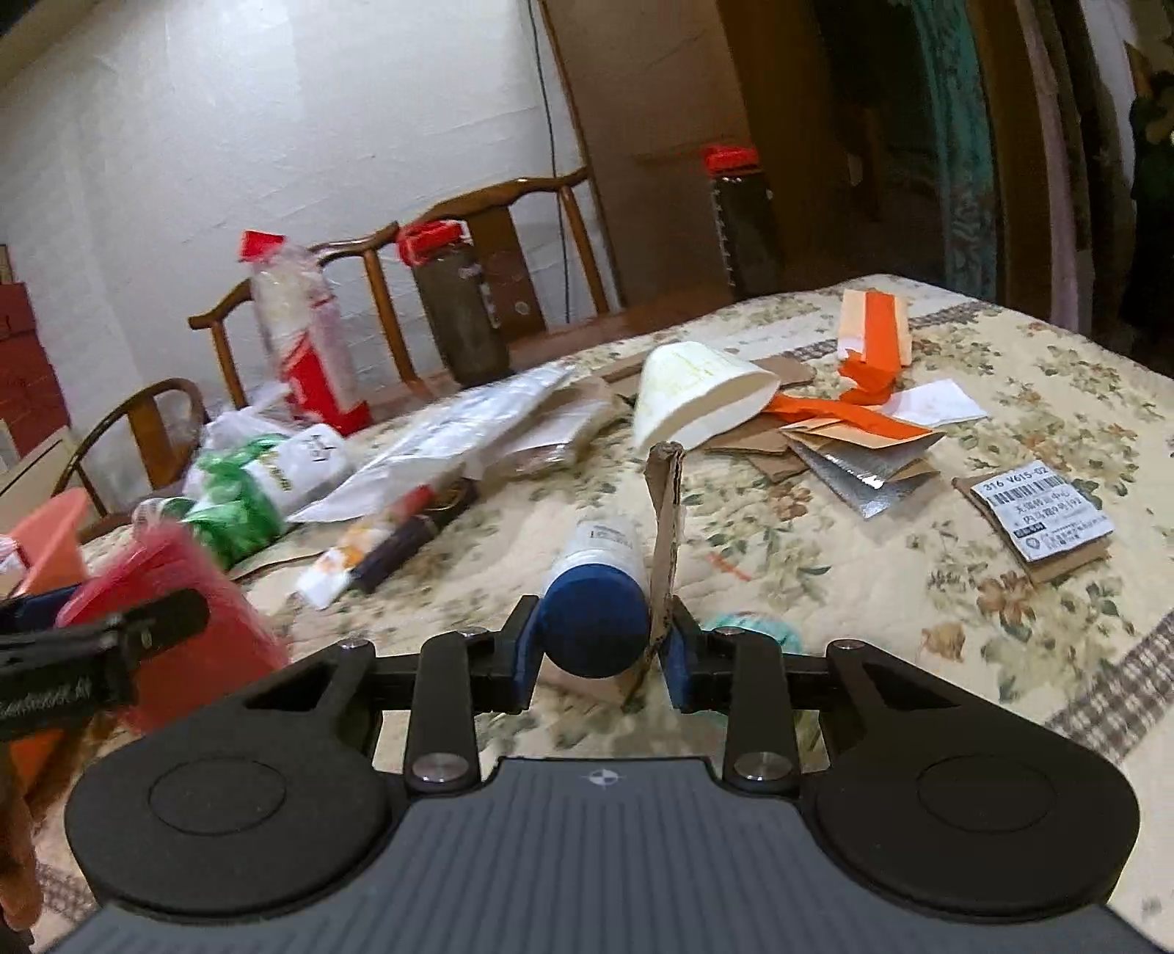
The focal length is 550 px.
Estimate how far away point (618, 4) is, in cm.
78.5
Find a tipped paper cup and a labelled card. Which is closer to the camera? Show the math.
Tipped paper cup: at (698, 401), depth ≈ 30.5 cm
Labelled card: at (1050, 514), depth ≈ 18.4 cm
Comparison: 18.4 < 30.5
Answer: labelled card
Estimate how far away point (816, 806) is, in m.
0.048
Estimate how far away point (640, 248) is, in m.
1.269
